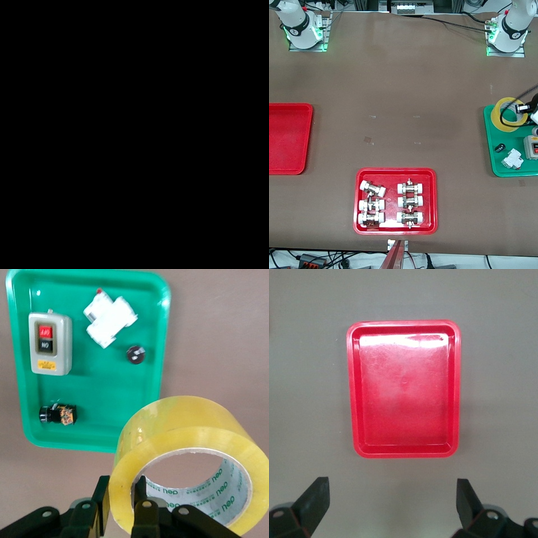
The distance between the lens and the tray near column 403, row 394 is 55.1 cm.
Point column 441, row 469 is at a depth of 58.4 cm.
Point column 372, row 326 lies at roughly 50.3 cm from the camera.
